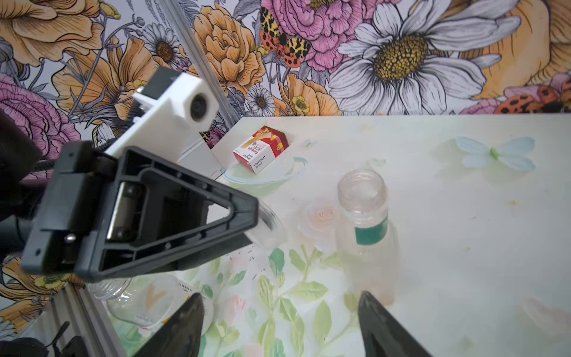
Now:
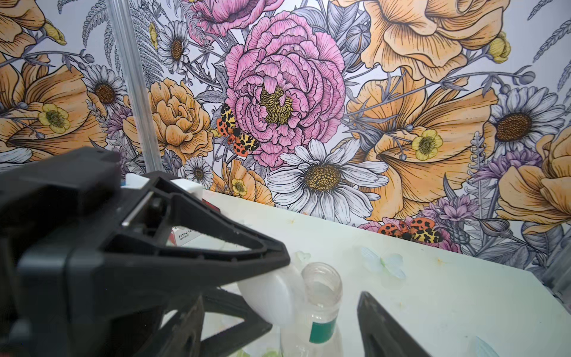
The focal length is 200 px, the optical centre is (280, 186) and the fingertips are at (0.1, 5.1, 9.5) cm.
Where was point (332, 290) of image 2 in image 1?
[372, 195]
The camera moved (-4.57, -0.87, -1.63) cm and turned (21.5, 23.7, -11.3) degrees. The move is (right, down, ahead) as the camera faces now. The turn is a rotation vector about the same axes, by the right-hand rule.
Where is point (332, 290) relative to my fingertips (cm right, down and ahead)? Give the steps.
Same point in image 1: (372, 195)
Lens distortion: small
With the camera's turn undone = (372, 195) rotated by (-21.5, -23.7, 11.3) degrees = (276, 282)
Parallax in x = 276 - 332 = -56 px
Pixels from centre = 276 - 280 = -4 px
Depth = (focal length * move right - pixels from centre * move ahead) / parallax = (200 * (-4.57) - (-4) * (-1.63)) / (-56) = (-914 - 6.52) / (-56) = -920.52 / (-56) = 16.4 cm
Right of the camera ≈ 4.3 cm
Down from the camera ≈ 7.9 cm
From the fingertips = (right, down, depth) - fingertips = (4.3, 7.9, 16.4) - (0.1, 5.1, 9.5) = (4.2, 2.8, 6.9) cm
Would closing now pinch that exact spot? no
